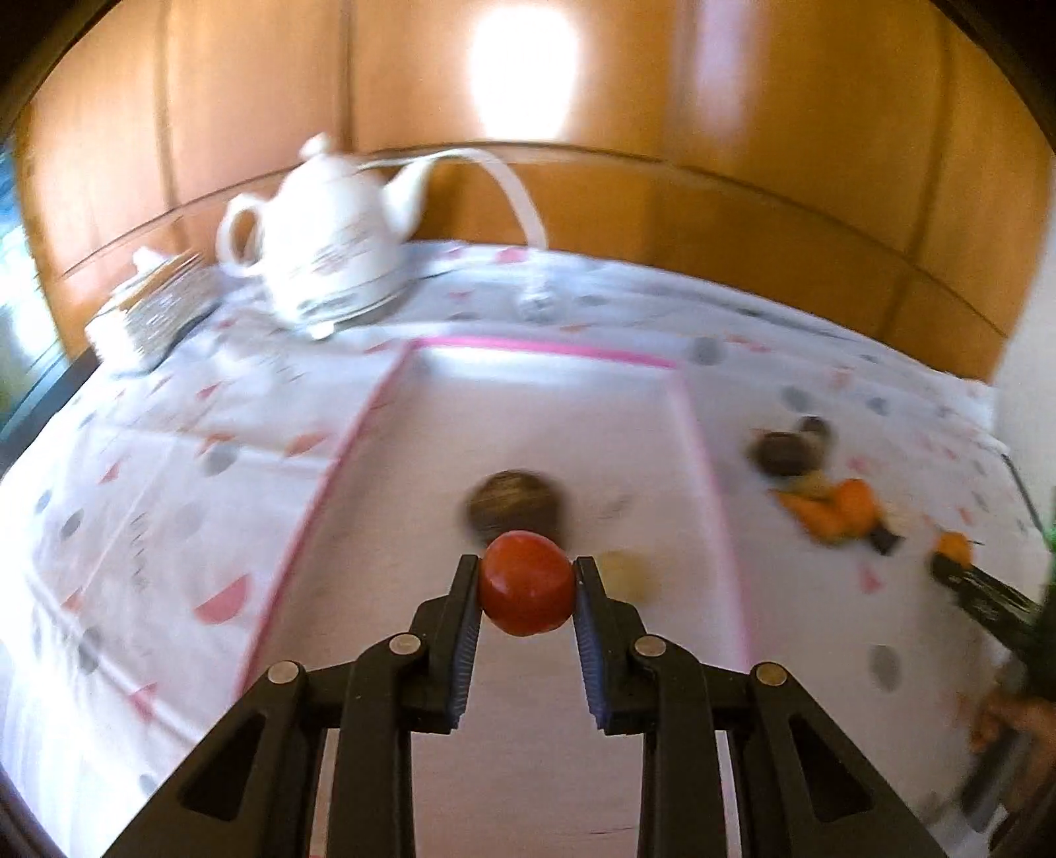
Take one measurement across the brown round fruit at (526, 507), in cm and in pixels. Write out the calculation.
True span ≈ 4.4 cm
Edges: (465, 508), (564, 507)
Span in pixels = √((564 - 465)² + (508 - 507)²) = 99 px
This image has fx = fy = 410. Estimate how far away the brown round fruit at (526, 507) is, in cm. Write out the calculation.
Depth = focal length × true span / span in pixels = 410 × 4.4 / 99 = 18.2 cm
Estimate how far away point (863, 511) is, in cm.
18.8
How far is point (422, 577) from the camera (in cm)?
17.3
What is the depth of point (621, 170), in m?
0.354
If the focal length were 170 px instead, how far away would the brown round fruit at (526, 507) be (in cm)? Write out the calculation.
Depth = focal length × true span / span in pixels = 170 × 4.4 / 99 = 7.6 cm
